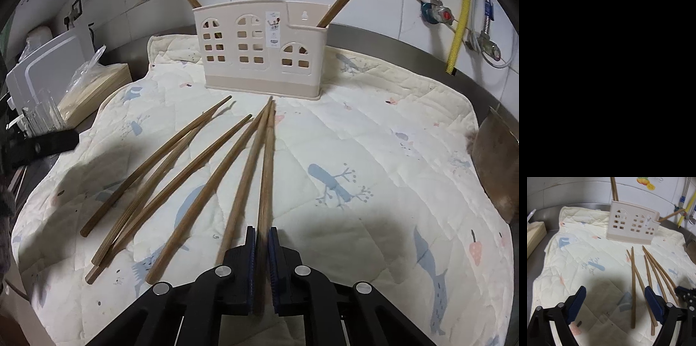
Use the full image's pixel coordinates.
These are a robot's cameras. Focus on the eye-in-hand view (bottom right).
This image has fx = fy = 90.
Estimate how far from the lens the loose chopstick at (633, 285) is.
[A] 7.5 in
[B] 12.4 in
A
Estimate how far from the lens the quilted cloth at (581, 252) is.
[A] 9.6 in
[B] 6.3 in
A
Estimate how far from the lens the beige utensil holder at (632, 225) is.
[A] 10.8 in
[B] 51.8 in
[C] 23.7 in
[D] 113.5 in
A
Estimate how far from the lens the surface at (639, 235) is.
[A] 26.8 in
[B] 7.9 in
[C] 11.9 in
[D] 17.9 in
C
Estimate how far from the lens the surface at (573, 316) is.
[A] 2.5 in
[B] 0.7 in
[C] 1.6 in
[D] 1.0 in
A
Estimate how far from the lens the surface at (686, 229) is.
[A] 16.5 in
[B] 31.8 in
A
